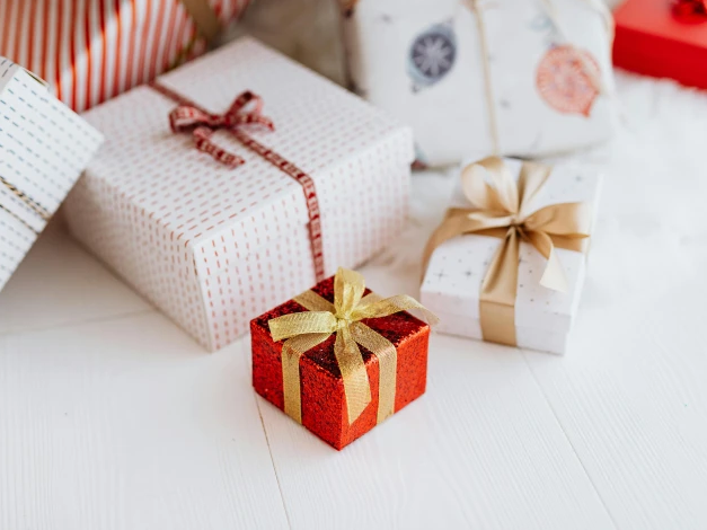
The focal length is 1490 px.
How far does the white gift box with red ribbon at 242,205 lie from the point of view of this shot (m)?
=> 1.005
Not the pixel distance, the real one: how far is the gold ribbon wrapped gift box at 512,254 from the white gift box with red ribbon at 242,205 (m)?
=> 0.186
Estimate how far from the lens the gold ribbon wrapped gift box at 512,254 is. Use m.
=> 1.013
